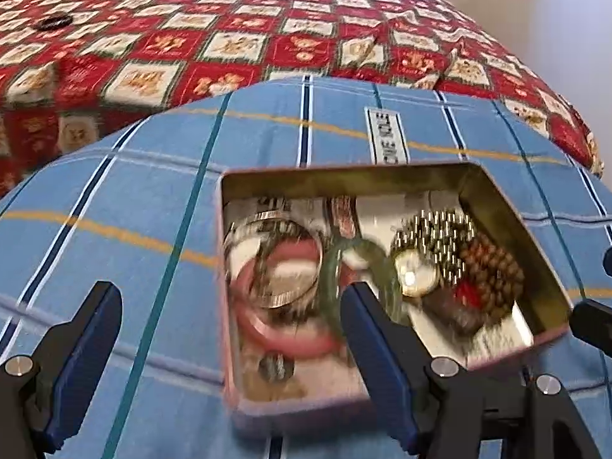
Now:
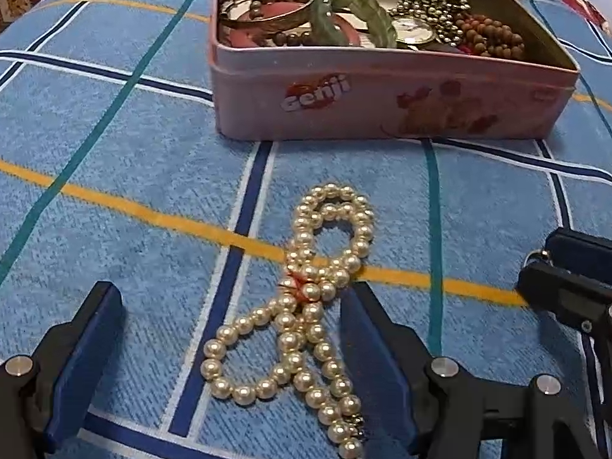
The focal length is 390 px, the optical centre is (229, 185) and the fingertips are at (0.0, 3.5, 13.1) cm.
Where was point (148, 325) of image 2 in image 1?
out of view
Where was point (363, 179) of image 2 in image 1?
out of view
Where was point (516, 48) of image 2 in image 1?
[517, 287]
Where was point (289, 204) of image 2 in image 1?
out of view
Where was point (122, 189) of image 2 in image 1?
out of view
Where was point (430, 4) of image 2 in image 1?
[436, 238]
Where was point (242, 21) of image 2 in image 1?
[249, 295]
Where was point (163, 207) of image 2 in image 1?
out of view
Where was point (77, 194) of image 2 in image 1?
out of view
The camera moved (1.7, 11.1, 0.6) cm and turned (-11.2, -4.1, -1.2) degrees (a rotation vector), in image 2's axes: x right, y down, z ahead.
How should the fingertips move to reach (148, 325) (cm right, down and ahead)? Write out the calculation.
Match in image 1: out of view, so can't triangulate
Depth: about 11.6 cm
Right of the camera: about -2.5 cm
Down from the camera: about 4.5 cm
From the fingertips = (right, down, depth) - fingertips = (-2.5, 4.5, 11.6) - (0.0, 3.5, 13.1) = (-2.5, 1.0, -1.5) cm
Would the fingertips close on that exact spot? maybe
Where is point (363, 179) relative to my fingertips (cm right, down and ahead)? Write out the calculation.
Match in image 1: out of view, so can't triangulate
Depth: about 15.7 cm
Right of the camera: about 5.6 cm
Down from the camera: about -0.3 cm
From the fingertips = (right, down, depth) - fingertips = (5.6, -0.3, 15.7) - (0.0, 3.5, 13.1) = (5.6, -3.8, 2.6) cm
Would the fingertips close on that exact spot? no
